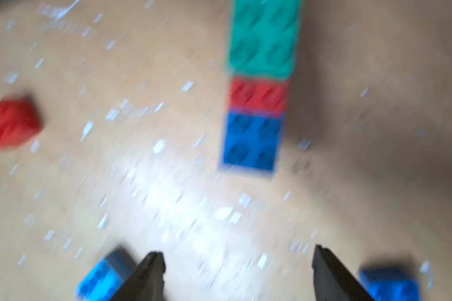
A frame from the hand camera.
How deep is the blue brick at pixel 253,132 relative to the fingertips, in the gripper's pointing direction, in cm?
5.3
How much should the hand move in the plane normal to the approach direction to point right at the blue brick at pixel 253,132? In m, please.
0.011 right; 0.027 up
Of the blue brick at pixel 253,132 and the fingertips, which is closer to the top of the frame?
the blue brick at pixel 253,132
